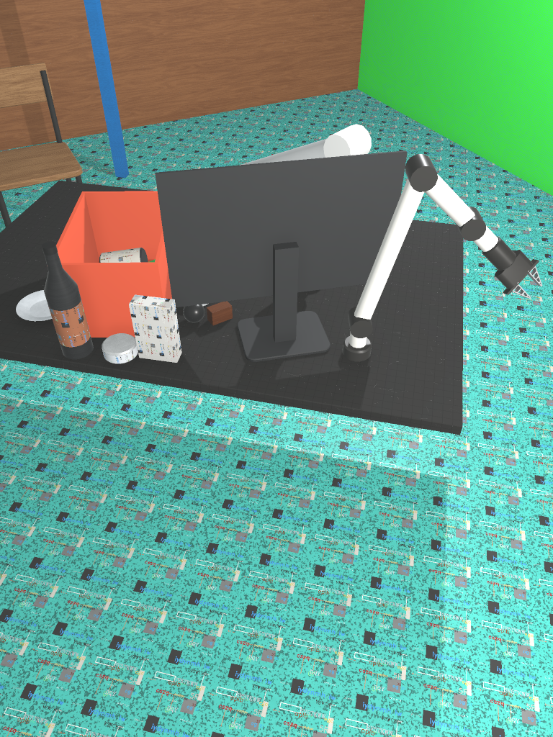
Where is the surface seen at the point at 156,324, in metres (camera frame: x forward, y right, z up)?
(1.435, -0.282, 0.103)

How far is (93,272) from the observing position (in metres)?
1.446

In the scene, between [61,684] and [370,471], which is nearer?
[61,684]

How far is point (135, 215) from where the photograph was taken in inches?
69.10

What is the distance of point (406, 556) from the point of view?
195.0 cm

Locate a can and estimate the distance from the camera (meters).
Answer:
(119, 348), 1.492 meters

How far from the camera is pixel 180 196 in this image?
1.266 m

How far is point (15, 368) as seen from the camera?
2.608 m

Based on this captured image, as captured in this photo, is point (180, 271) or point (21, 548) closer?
point (180, 271)

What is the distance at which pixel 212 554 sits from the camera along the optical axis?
1.953 m

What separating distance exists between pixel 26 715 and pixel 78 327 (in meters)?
1.035

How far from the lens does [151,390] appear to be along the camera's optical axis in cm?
251.2

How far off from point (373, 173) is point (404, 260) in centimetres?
56.9

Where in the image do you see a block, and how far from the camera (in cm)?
[219, 312], 160.3 cm

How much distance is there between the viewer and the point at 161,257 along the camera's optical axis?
148.6 cm

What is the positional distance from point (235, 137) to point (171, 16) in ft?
2.996

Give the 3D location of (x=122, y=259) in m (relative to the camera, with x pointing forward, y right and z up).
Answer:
(1.694, -0.427, 0.303)

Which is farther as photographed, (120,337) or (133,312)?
(120,337)

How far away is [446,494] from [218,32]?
3.901 m
